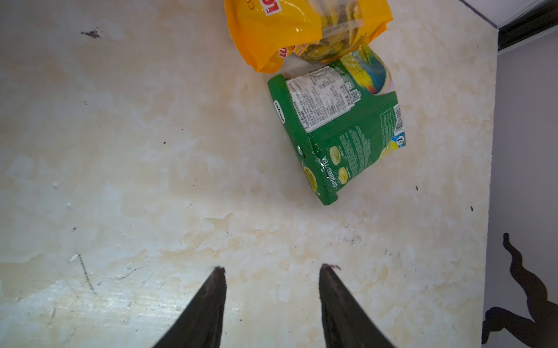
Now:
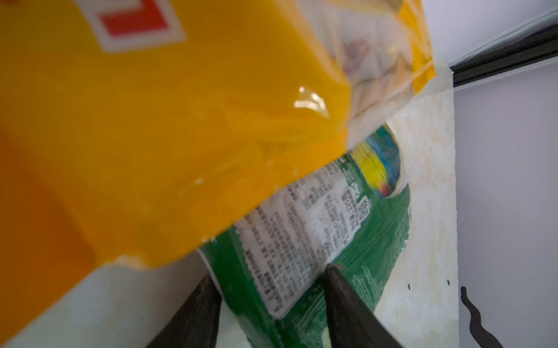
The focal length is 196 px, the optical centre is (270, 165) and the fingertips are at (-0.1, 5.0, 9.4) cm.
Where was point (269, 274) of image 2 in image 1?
[303, 112]
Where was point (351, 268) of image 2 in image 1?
[349, 125]
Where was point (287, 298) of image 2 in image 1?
[311, 124]
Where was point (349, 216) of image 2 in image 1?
[345, 96]
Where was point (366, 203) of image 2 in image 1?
[356, 92]
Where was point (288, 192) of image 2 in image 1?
[311, 82]
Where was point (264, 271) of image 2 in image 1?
[301, 110]
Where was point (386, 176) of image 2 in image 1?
[371, 82]
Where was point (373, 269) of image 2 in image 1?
[362, 128]
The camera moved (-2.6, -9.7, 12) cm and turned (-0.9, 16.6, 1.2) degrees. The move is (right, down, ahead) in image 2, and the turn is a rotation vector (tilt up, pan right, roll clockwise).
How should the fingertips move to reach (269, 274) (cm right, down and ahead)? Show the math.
In image 1: (303, 112)
Lens distortion: small, but non-square pixels can throw off triangulation
Depth by eye ≈ 8.0 cm
Right of the camera ≈ 0.0 cm
Down from the camera ≈ 4.2 cm
Offset = (right, down, depth) − fingertips = (0.0, 4.2, 8.0) − (-0.1, 5.0, 9.4) = (0.1, -0.8, -1.4) cm
If I closed now, would that point be between the fingertips? maybe
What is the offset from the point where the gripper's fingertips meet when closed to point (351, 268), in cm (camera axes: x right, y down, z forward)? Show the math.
In image 1: (349, 125)
Lens distortion: small
With the camera's turn undone = (349, 125) rotated by (0.9, -16.6, -1.2) degrees = (288, 124)
Disparity in y = 124 − 268 = -144 px
Pixels from centre = 124 − 165 = -41 px
Depth = (focal length × move down − pixels from centre × move ahead) ÷ disparity = (196 × (-9.7) − (-41) × 12) ÷ (-144) = (-1901.2 − (-492)) ÷ (-144) = -1409.2 ÷ (-144) = 9.8 cm
Right of the camera ≈ 4.1 cm
Down from the camera ≈ 4.9 cm
Offset = (right, down, depth) − fingertips = (4.1, 4.9, 9.8) − (-0.1, 5.0, 9.4) = (4.2, -0.1, 0.4) cm
If I closed now, would that point be between the fingertips? maybe
